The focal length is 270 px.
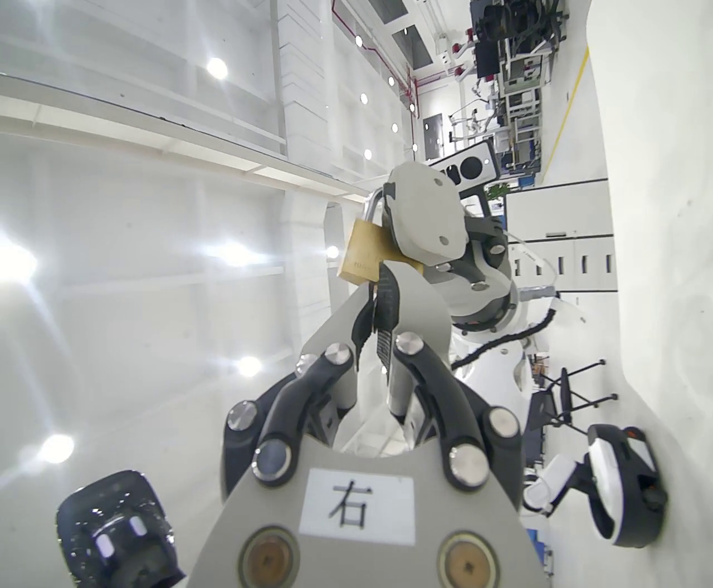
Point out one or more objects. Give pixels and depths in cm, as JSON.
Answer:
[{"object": "key", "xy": [373, 310], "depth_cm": 12.4}, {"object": "lock", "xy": [364, 253], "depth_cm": 14.7}]

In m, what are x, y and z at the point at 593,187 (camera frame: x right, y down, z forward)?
(1.567, -0.605, 1.702)

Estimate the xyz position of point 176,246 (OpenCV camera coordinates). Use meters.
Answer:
(-1.844, -0.318, 2.616)

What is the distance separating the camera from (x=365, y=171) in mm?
5481

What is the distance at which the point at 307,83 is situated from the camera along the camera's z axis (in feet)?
12.803

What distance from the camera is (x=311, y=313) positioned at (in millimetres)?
3976

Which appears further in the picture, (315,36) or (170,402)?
(315,36)

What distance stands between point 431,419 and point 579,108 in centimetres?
422.5

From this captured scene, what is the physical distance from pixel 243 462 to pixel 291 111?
448.8 centimetres

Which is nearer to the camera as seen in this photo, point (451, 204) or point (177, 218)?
point (451, 204)

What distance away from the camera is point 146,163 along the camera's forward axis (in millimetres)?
2392

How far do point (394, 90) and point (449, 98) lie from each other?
139.1 cm

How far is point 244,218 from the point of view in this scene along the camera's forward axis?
331.4 centimetres

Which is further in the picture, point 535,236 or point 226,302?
point 226,302

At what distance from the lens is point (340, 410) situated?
9.3 cm

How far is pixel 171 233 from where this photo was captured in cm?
258.5

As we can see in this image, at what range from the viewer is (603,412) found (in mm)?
2247

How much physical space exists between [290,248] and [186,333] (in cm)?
165.8
